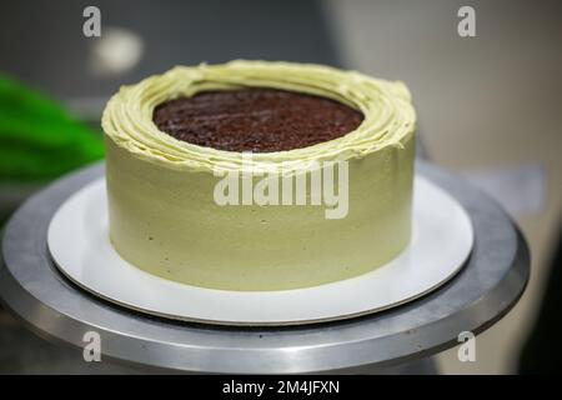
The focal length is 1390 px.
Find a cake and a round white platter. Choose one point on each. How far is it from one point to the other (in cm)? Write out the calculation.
Cake: at (260, 174), depth ≈ 86.0 cm
Round white platter: at (261, 308), depth ≈ 86.9 cm
Difference in the image plane ≈ 8.4 cm
Depth difference = 86.9 - 86.0 = 0.9 cm
Straight-line distance = √(difference in the image plane² + depth difference²) = √(8.4² + 0.9²) = 8.4 cm
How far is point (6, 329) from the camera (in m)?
1.05
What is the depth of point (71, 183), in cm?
104.1
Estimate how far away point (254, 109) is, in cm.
99.7
